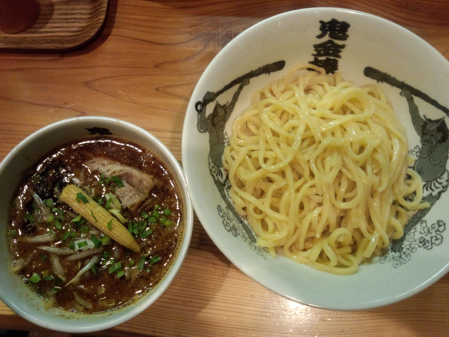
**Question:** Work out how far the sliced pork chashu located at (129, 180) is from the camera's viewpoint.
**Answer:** 0.27 meters, roughly.

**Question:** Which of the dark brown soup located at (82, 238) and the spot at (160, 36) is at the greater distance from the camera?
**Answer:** The spot at (160, 36) is further away.

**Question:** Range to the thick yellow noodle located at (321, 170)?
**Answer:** Somewhere near 0.27 meters.

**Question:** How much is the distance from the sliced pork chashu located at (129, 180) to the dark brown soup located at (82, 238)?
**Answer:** It's about 0.06 meters.

